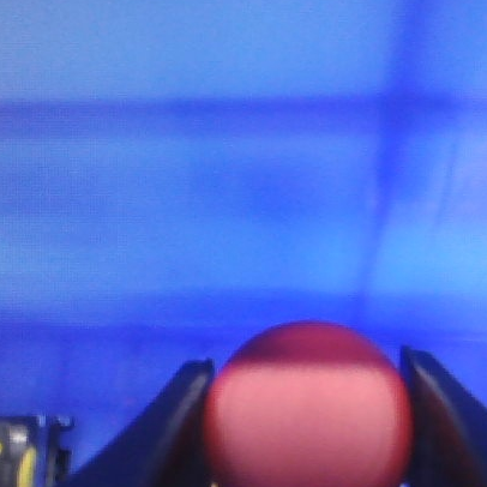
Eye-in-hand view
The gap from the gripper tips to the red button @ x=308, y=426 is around 0.8 in.
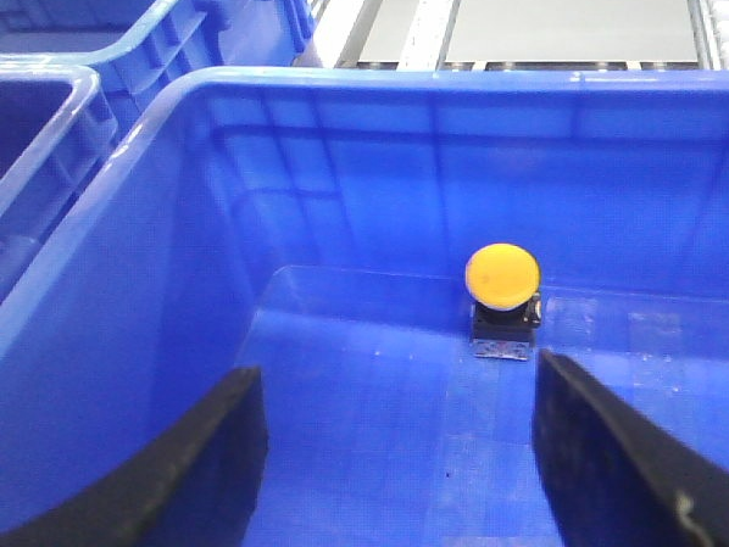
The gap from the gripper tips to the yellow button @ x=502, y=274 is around 7.7 in.
